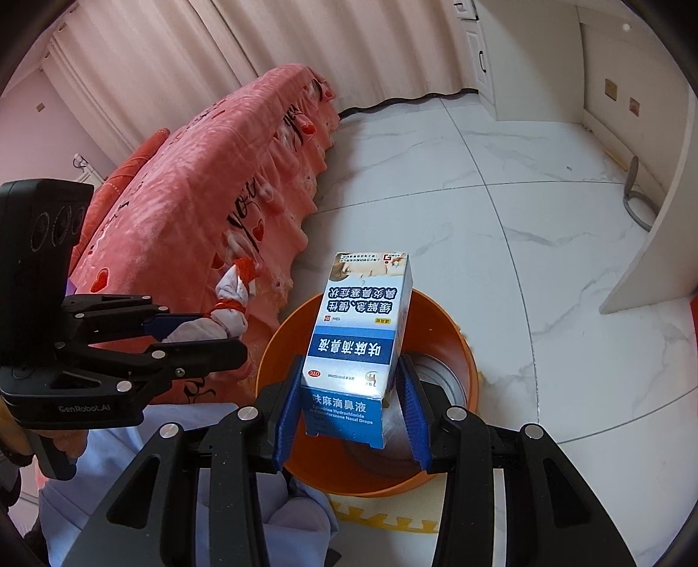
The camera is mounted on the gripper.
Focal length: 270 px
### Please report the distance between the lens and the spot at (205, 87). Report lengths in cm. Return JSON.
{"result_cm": 117.6}

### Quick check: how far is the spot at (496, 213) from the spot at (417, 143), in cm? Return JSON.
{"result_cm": 54.9}

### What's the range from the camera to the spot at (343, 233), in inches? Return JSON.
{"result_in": 34.3}

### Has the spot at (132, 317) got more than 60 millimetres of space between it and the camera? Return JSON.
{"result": true}

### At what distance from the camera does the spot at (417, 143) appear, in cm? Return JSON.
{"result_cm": 102.5}

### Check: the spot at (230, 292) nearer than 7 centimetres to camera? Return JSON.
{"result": false}

